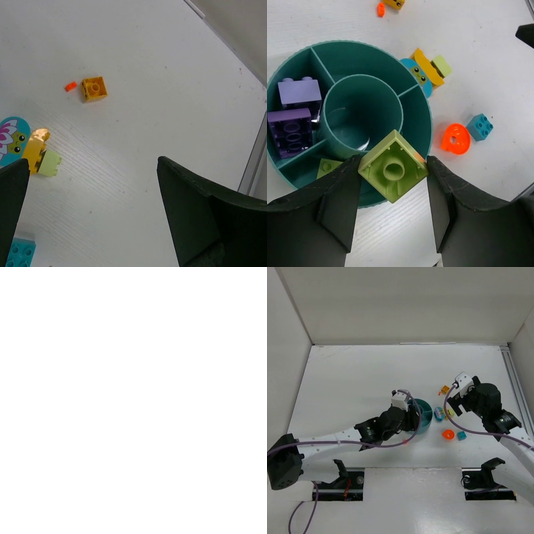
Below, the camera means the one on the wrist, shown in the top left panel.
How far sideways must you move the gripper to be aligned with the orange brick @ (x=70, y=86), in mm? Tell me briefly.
About 38 mm left, I think.
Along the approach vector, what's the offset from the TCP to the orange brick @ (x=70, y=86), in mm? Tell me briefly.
Roughly 188 mm.
